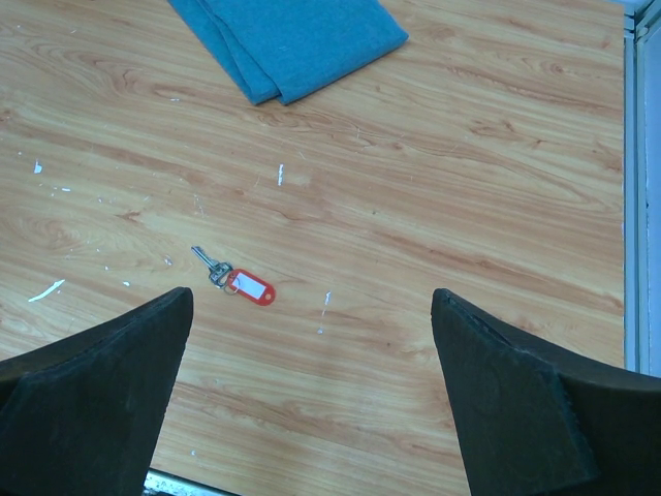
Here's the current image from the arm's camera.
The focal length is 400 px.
> If air were blown at the key located at x=219, y=269 from the photo's middle outward, which way would the key located at x=219, y=269 be pushed, left or right?
left
> To line up the gripper with the red tag located at x=242, y=281, which way, right or left, should the red tag located at x=242, y=281 be moved in the camera's view?
right
> For a person standing where the camera is and facing the same way, which hand, left or right, is nearer to the key located at x=219, y=269?
left
